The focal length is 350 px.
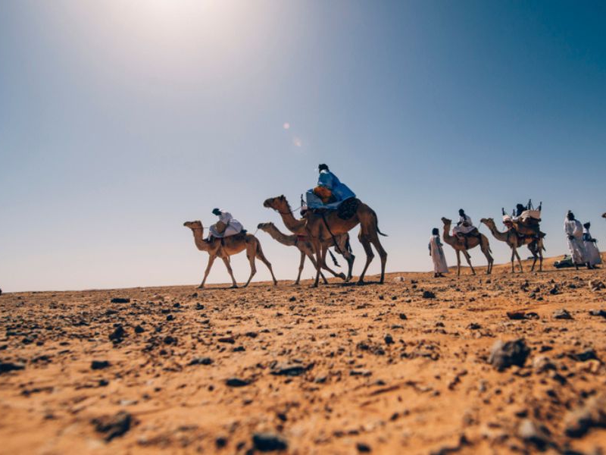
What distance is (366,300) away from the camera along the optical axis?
7.07m

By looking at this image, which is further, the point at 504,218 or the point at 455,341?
the point at 504,218

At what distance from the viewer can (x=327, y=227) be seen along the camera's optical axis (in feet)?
43.7

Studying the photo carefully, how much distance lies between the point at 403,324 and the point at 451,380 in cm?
191

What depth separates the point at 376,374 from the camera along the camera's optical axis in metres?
2.70

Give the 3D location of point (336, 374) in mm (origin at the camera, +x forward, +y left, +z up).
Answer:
(2792, -292, -1183)

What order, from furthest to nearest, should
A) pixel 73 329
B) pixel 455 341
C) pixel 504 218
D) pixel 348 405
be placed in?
pixel 504 218 → pixel 73 329 → pixel 455 341 → pixel 348 405

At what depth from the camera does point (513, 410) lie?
6.05ft

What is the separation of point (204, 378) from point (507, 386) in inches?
90.7

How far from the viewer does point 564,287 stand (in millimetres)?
6861

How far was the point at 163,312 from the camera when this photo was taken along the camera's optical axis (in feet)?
22.6

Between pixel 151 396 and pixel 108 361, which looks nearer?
pixel 151 396

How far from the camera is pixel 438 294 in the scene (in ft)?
24.4

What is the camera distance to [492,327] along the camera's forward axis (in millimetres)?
3732

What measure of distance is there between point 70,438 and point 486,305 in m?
5.44

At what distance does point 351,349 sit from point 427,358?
75cm

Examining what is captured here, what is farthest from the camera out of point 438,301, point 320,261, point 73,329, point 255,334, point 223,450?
point 320,261

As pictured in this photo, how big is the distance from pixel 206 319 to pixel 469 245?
18194 mm

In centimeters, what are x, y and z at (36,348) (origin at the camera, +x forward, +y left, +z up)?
(410, 274, -127)

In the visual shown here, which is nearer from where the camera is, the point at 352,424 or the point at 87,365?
the point at 352,424

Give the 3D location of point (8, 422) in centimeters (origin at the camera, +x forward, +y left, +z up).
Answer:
(231, 169, -114)

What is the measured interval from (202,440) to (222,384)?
827mm

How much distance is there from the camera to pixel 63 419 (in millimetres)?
2344
